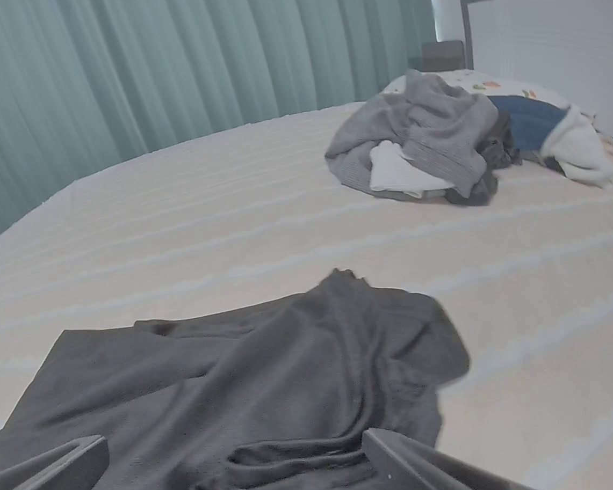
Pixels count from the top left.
Question: What's the depth of pixel (84, 97) in this frame? [mm] Digits only.
Answer: 1180

Question: So how much further back is pixel (255, 258) than pixel (215, 431), then? [mm] Digits only.
Answer: 161

Question: Pixel (205, 396) and pixel (165, 52): how much farther off is the second one? [mm] Digits only.
Answer: 1047

Question: Which is further off, pixel (6, 450) or pixel (60, 210)?
Answer: pixel (60, 210)

